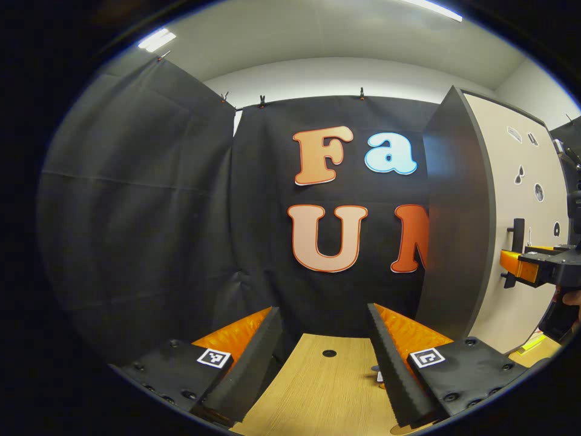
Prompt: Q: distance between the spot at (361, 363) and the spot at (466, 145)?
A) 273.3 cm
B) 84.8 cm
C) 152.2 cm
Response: B)

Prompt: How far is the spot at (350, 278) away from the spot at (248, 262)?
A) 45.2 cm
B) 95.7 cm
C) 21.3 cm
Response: A)

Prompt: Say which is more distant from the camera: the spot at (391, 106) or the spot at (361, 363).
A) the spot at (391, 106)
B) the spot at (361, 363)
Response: A)

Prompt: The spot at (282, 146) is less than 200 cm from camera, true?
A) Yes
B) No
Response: A)

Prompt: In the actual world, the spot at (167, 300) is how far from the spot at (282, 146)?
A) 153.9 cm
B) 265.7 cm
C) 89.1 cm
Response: C)

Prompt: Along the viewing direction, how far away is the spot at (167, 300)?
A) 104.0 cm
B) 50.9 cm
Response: B)

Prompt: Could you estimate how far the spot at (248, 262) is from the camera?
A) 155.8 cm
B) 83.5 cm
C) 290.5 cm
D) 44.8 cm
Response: B)

